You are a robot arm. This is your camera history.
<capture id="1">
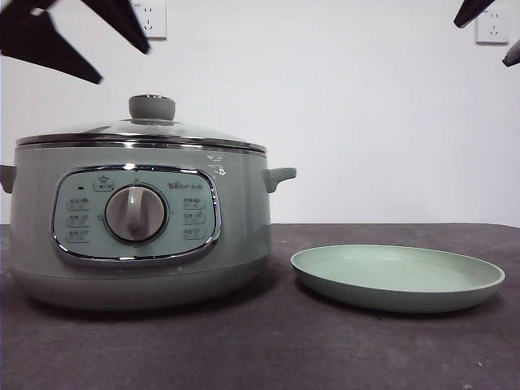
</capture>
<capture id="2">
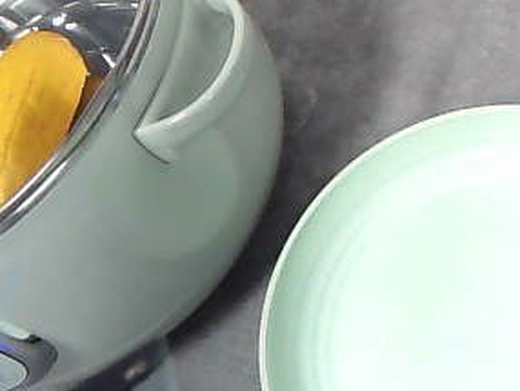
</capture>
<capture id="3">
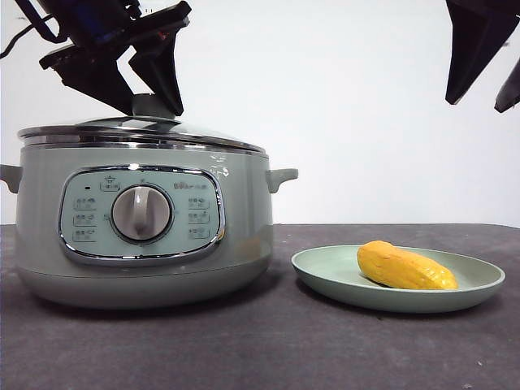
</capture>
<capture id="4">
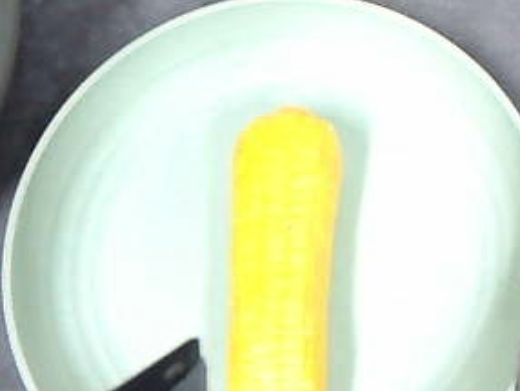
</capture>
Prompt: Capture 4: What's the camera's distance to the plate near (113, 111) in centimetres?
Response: Its depth is about 33.0cm.

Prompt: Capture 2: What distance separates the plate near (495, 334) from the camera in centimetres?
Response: Somewhere near 34.0cm.

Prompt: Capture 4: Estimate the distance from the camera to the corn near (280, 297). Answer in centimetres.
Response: The corn near (280, 297) sits about 27.4cm away.

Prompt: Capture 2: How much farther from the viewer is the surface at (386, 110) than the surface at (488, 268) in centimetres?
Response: About 6.9cm.

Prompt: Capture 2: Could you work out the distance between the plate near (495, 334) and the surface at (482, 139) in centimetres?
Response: Roughly 9.0cm.

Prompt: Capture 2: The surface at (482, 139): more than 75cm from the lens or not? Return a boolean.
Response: false

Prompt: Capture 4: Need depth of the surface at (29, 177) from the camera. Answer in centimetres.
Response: I'd say 31.7cm.

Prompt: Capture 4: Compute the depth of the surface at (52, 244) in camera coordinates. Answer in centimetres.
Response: Depth: 31.9cm.

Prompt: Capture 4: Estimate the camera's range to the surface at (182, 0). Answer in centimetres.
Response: Close to 35.9cm.

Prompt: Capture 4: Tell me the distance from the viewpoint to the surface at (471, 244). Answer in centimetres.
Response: The surface at (471, 244) sits about 30.2cm away.

